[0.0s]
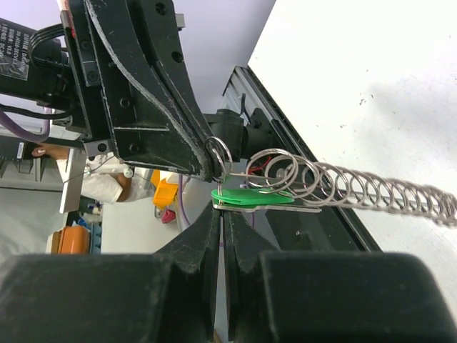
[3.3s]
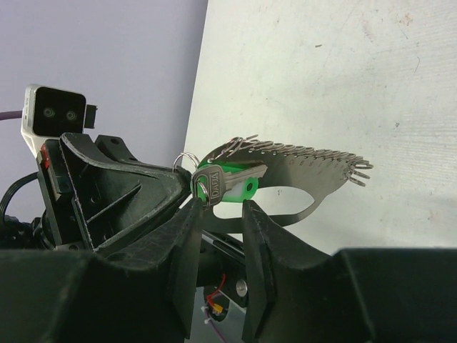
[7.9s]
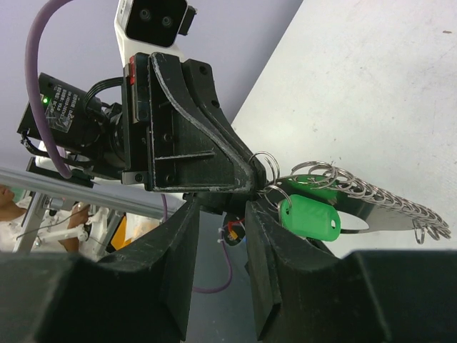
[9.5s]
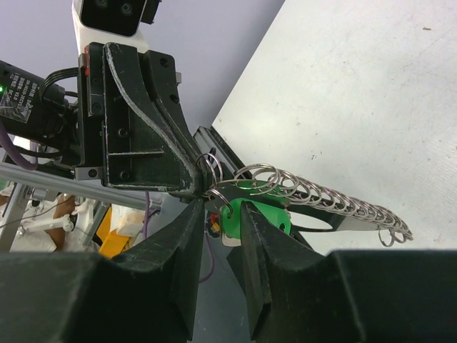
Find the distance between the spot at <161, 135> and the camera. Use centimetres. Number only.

16.8

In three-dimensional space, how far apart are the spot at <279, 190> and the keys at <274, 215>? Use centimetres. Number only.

1.4

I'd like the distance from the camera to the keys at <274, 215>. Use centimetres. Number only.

14.5

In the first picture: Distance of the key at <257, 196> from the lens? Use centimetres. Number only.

12.3

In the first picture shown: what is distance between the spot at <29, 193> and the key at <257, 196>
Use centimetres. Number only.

312.0

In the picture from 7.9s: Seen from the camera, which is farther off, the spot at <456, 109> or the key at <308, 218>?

spot at <456, 109>

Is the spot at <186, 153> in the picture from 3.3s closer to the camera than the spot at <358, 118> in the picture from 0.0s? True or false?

false

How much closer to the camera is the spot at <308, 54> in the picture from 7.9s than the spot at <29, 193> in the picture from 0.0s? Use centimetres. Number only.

199.8

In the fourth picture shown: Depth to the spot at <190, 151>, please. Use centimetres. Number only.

16.5

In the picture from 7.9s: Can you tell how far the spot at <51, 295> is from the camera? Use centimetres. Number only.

3.0

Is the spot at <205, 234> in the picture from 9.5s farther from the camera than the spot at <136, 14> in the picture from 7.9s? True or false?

true

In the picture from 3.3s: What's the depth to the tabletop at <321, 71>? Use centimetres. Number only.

42.6

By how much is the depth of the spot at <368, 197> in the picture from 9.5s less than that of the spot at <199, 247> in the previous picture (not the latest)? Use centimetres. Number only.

34.3

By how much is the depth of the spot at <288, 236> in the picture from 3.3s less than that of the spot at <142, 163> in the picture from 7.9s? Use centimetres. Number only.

11.7

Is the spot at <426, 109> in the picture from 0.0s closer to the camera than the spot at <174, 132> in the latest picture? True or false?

false

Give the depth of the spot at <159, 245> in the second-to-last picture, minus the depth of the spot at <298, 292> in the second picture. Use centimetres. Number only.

3.5

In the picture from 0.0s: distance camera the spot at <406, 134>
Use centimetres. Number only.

32.2

